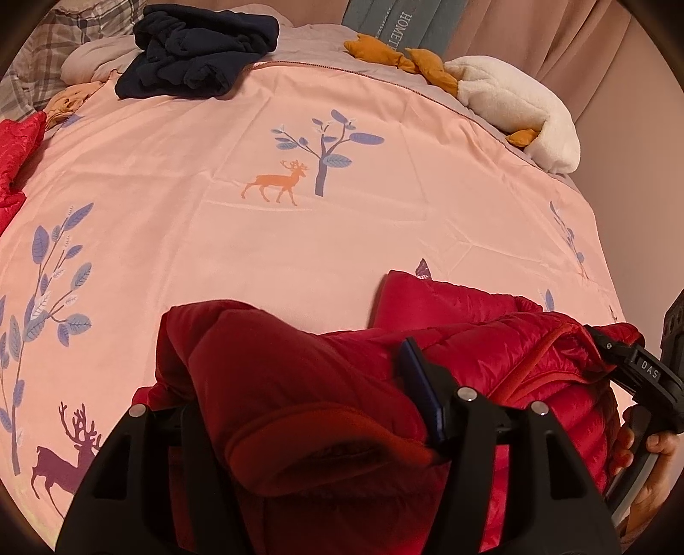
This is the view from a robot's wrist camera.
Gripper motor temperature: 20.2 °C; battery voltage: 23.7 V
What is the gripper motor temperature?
20.2 °C

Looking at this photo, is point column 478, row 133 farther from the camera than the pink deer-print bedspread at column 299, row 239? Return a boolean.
True

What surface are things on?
They are on a bed with a pink, deer-patterned cover.

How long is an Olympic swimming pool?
50 metres

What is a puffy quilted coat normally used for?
Keeping warm

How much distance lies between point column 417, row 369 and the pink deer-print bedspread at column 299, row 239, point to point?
Approx. 0.160 m.

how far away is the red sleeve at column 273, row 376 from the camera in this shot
Approx. 0.073 m.

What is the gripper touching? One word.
Jacket

